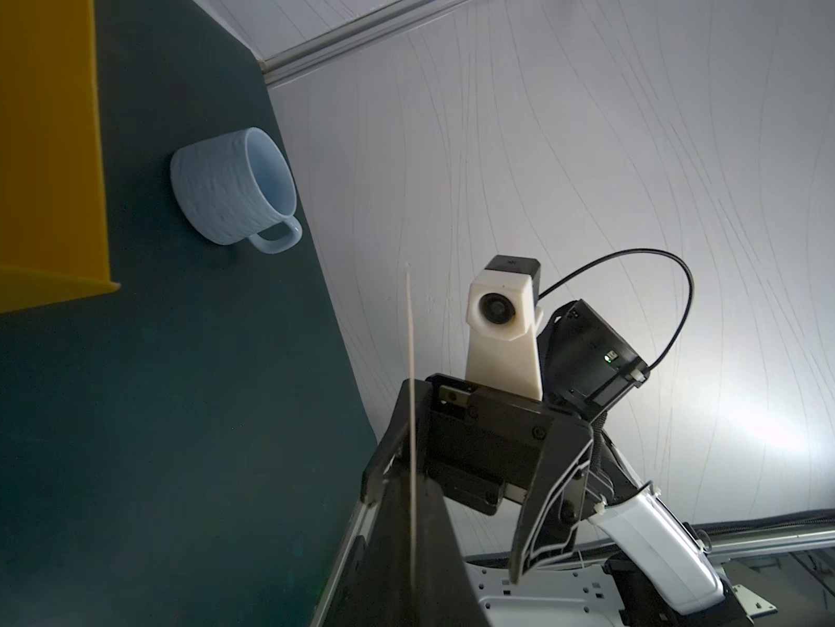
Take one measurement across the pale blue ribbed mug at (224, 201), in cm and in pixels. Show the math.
True size ≈ 12.0 cm
Edges: (183, 214), (293, 180)
Apparent size = √((293 − 183)² + (214 − 180)²) = 115 px
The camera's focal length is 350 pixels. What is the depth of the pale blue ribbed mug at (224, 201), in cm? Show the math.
Depth = focal length × true size / apparent size = 350 × 12.0 / 115 = 36.5 cm
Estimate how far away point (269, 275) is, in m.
0.475
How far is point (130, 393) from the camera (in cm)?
25.9
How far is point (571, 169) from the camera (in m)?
0.618
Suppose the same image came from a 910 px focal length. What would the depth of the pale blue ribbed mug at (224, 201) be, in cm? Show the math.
Depth = focal length × true size / apparent size = 910 × 12.0 / 115 = 95.0 cm
